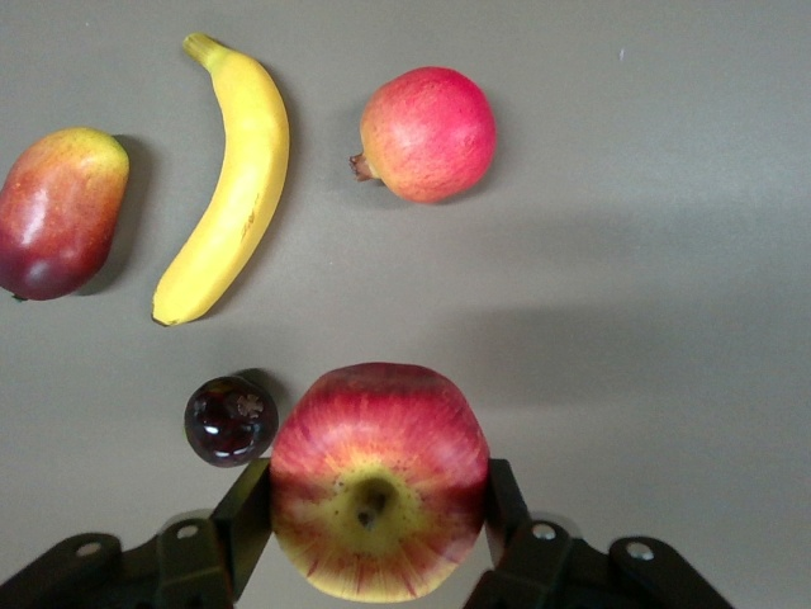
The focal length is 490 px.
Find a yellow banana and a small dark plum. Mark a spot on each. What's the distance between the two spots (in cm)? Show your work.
Yellow banana: at (232, 227), depth ~ 30.7 cm
Small dark plum: at (232, 415), depth ~ 31.6 cm
Offset in the image plane ~ 12.0 cm
Depth offset = 31.6 - 30.7 = 0.9 cm
Straight-line distance = sqrt(offset in the image plane**2 + depth offset**2) = sqrt(12.0**2 + 0.9**2) = 12.0 cm
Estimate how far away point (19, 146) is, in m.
0.342
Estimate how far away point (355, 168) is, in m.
0.293
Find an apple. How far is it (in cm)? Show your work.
Pixel: (378, 459)
Edge pixels: (270, 474), (484, 490)
Size in pixels = sqrt((484 - 270)**2 + (490 - 474)**2) = 215 px
Actual size ~ 6.2 cm
Distance from the camera = focal length * actual size / size in pixels = 490 * 6.2 / 215 = 14.1 cm
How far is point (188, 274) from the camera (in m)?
0.315
